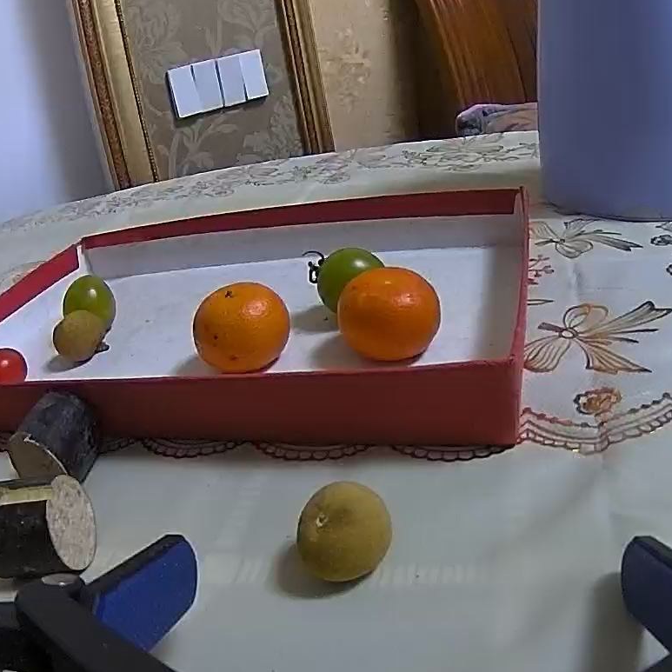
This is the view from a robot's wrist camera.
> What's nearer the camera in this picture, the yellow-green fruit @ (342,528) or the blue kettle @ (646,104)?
the yellow-green fruit
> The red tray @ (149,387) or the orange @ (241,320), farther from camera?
I'd go with the orange.
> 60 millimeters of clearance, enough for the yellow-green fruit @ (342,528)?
yes
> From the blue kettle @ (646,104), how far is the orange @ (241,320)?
Roughly 281 millimeters.
